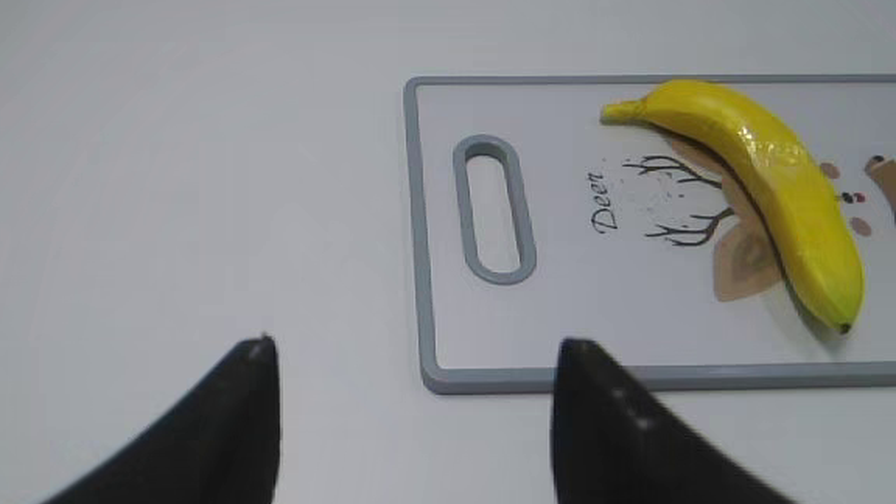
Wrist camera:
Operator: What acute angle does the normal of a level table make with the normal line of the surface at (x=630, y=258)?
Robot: 1°.
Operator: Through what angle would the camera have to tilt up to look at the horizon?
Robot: 52°.
